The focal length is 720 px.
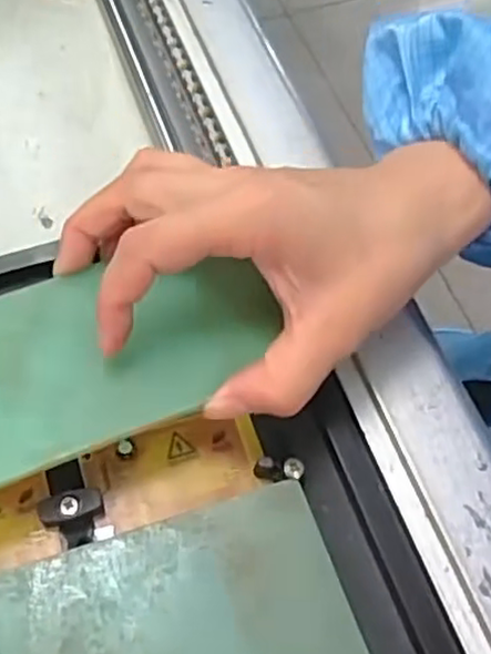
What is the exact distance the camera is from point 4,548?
10.87 inches

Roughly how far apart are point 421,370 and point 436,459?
0.126 ft

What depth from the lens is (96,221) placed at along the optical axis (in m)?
0.29

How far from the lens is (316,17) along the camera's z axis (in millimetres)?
1427

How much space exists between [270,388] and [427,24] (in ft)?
0.52

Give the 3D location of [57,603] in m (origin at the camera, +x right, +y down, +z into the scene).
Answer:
(-0.069, 0.100, 0.261)

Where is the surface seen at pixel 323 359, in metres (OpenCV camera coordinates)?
(0.026, 0.011, 0.262)

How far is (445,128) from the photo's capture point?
289mm

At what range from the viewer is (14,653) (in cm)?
25.2

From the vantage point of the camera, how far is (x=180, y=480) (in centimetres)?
29.6

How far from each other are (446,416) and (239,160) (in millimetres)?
164

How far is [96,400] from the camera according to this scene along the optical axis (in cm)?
26.9

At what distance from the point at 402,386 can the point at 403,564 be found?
7.1 centimetres

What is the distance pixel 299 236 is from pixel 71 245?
0.10 meters

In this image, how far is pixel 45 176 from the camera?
485 millimetres

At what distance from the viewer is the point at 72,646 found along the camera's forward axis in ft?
0.84

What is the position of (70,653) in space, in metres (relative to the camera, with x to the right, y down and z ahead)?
(-0.063, 0.114, 0.254)
